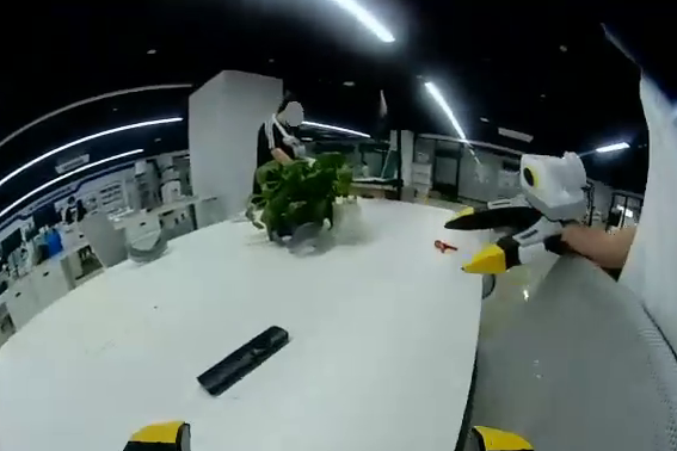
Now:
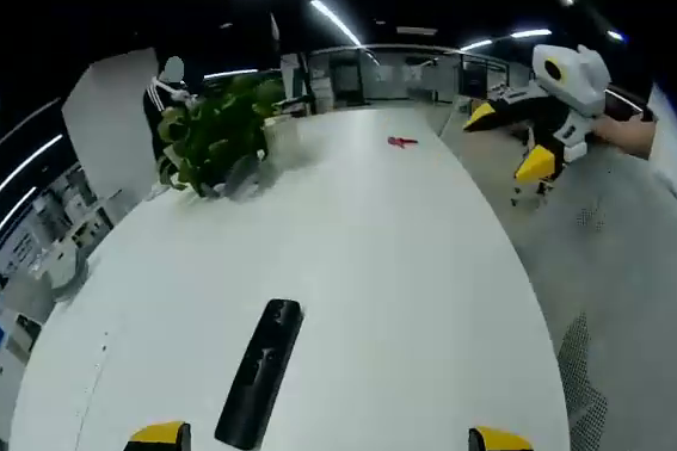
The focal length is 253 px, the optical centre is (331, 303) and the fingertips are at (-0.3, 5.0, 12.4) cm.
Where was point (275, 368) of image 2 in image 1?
[253, 361]
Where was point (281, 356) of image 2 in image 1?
[260, 357]
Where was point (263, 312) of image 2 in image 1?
[265, 329]
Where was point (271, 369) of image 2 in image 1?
[251, 360]
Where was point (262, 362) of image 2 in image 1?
[248, 354]
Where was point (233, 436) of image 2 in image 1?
[210, 383]
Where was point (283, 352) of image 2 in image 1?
[263, 356]
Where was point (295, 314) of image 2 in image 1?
[283, 339]
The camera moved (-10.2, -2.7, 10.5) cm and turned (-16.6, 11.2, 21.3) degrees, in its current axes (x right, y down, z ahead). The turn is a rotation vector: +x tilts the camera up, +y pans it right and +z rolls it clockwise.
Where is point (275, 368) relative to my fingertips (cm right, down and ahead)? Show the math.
Match in image 1: (253, 361)
Lens distortion: small
Without the rotation = (253, 361) rotated by (16.6, -11.2, -21.3) degrees = (215, 324)
Parallax in x = 215 - 275 = -60 px
Pixels from centre = 215 - 331 = -116 px
Depth = (focal length × move right - pixels from centre × move ahead) / parallax = (253 × (-10.2) - (-116) × 10.5) / (-60) = (-2580.6 - (-1218)) / (-60) = -1362.6 / (-60) = 22.7 cm
Right of the camera ≈ -5.3 cm
Down from the camera ≈ 6.1 cm
Offset = (right, down, depth) - fingertips = (-5.3, 6.1, 22.7) - (-0.3, 5.0, 12.4) = (-5.0, 1.1, 10.3) cm
Between the fingers? no
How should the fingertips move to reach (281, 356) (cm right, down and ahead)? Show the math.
Match in image 1: (260, 357)
Lens distortion: small
Without the rotation = (260, 357) rotated by (16.6, -11.2, -21.3) degrees = (220, 318)
Parallax in x = 220 - 281 = -61 px
Pixels from centre = 220 - 331 = -111 px
Depth = (focal length × move right - pixels from centre × move ahead) / parallax = (253 × (-10.2) - (-111) × 10.5) / (-61) = (-2580.6 - (-1165.5)) / (-61) = -1415.1 / (-61) = 23.2 cm
Right of the camera ≈ -4.8 cm
Down from the camera ≈ 5.0 cm
Offset = (right, down, depth) - fingertips = (-4.8, 5.0, 23.2) - (-0.3, 5.0, 12.4) = (-4.5, 0.0, 10.8) cm
Between the fingers? no
